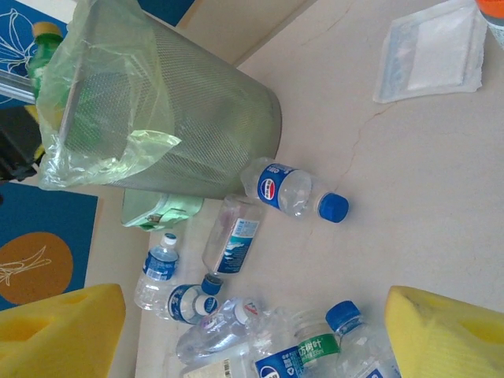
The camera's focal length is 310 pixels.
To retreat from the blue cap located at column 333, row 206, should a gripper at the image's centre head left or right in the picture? left
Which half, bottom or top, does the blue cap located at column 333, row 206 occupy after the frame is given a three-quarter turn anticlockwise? bottom
